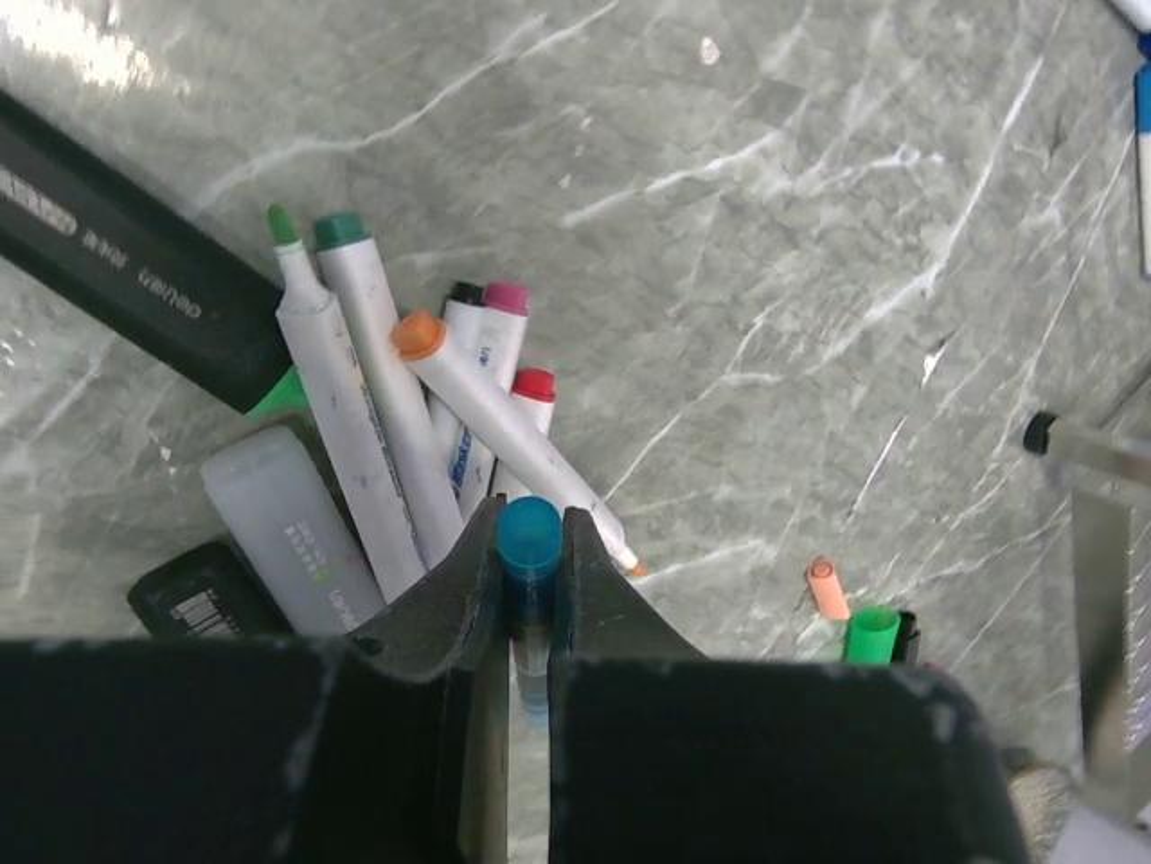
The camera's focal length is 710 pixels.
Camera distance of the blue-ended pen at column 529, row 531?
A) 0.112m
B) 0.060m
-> A)
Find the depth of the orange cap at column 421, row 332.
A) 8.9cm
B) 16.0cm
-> B)
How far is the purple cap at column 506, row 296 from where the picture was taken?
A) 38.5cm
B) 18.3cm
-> B)
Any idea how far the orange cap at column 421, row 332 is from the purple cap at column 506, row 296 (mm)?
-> 31mm.
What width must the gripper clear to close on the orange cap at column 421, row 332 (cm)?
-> 1.2cm.
